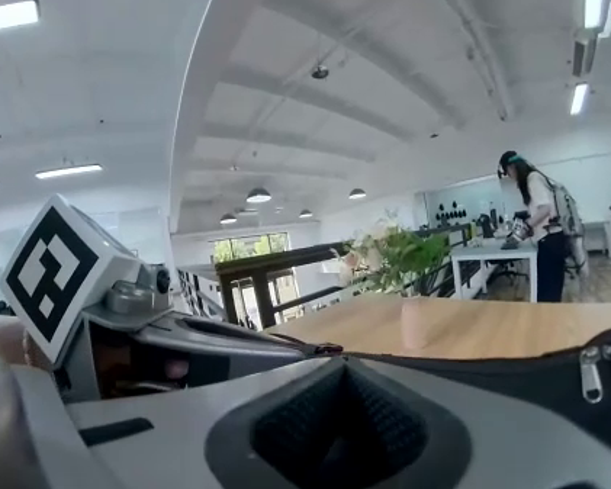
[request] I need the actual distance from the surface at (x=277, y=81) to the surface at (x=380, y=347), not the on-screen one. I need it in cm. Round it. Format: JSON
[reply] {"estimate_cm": 412}
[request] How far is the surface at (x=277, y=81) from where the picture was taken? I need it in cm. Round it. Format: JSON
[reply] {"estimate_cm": 326}
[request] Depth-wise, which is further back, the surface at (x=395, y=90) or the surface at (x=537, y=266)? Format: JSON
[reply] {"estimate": "surface at (x=395, y=90)"}
